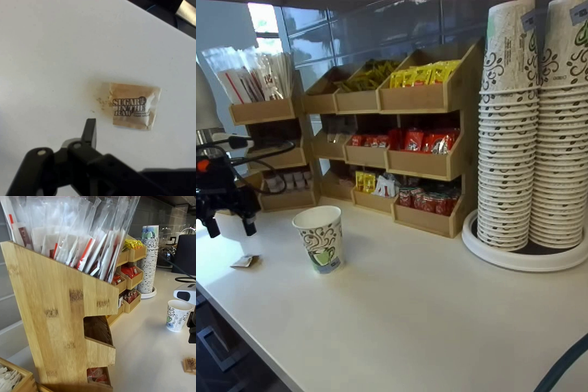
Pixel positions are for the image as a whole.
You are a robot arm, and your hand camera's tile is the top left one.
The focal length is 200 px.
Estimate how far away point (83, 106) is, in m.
0.225
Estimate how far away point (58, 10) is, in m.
0.201
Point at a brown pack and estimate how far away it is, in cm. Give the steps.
Position in the image: (134, 105)
Endpoints: (108, 104), (156, 108)
Apparent size = √((156 - 108)² + (108 - 104)²) = 48 px
Actual size ≈ 5.3 cm
Depth = focal length · actual size / apparent size = 200 · 5.3 / 48 = 22.1 cm
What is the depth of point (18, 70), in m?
0.219
